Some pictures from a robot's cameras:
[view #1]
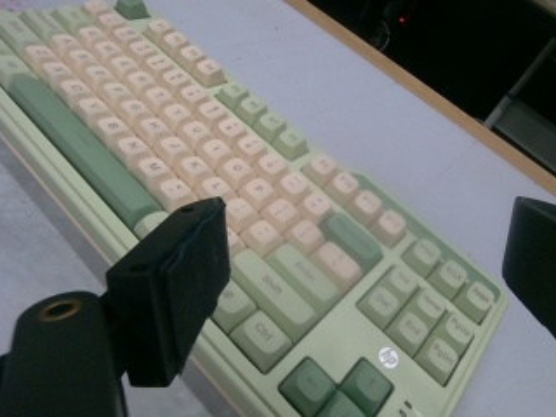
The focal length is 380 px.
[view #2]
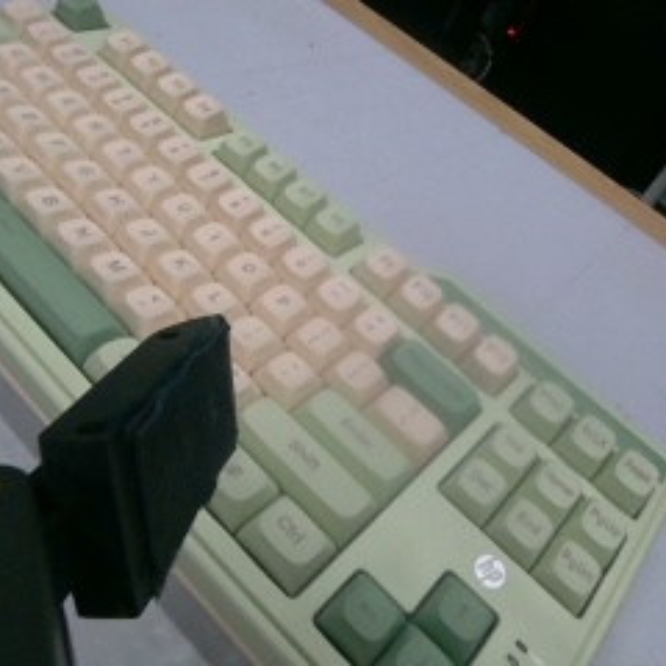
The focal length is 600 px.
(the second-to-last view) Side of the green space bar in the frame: left.
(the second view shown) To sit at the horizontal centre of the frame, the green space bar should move right.
